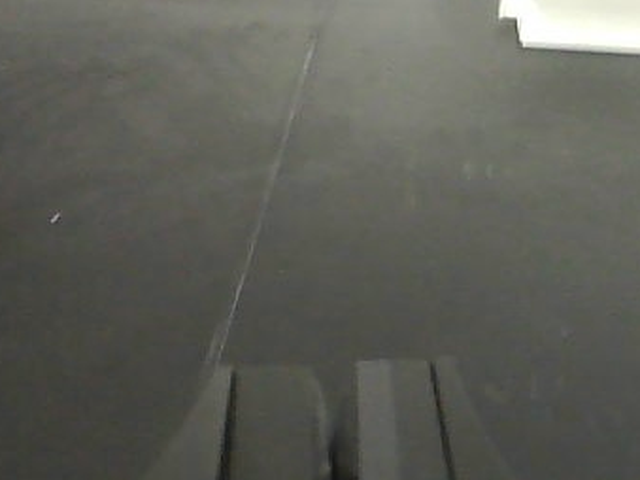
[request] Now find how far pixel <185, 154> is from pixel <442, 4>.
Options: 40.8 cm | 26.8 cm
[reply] 26.8 cm
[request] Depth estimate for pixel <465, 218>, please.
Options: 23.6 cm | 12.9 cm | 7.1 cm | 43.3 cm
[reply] 43.3 cm
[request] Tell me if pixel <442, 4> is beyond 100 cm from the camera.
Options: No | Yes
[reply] No
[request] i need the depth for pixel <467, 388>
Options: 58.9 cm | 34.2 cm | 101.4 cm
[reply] 34.2 cm
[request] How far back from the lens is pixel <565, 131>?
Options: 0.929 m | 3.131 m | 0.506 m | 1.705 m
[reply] 0.506 m
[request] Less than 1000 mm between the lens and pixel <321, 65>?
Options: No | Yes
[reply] Yes
